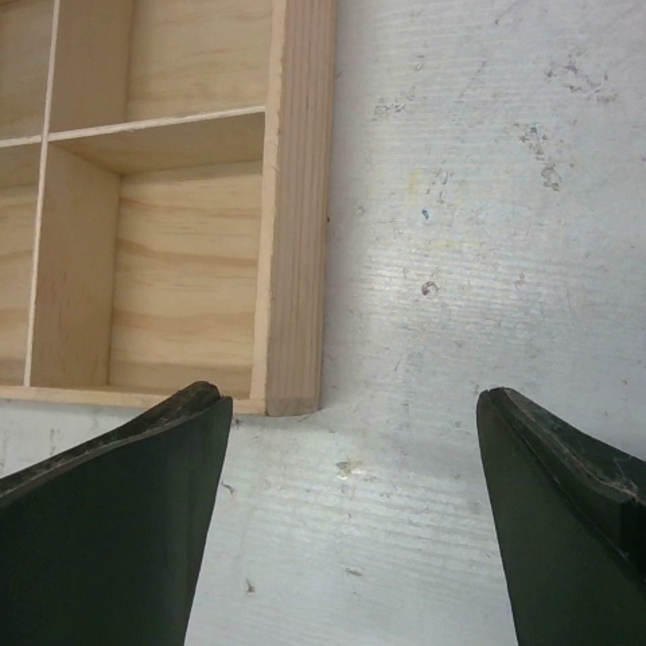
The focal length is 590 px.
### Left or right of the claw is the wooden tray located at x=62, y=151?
left

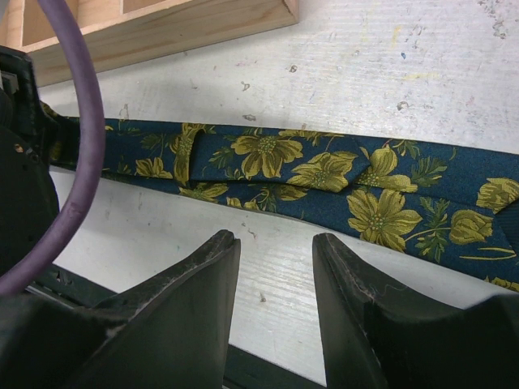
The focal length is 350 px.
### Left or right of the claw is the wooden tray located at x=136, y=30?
left

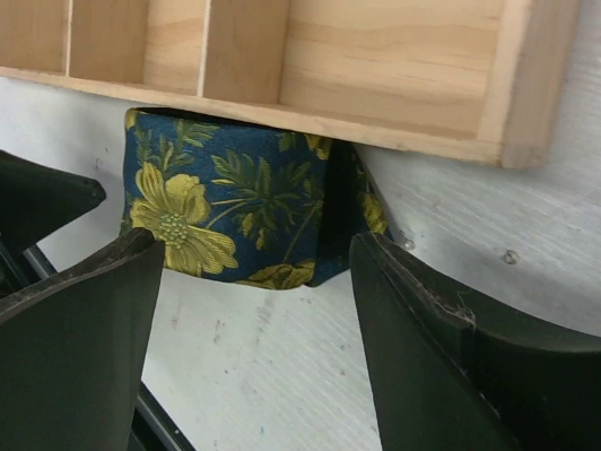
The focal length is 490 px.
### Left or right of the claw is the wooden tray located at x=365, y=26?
right

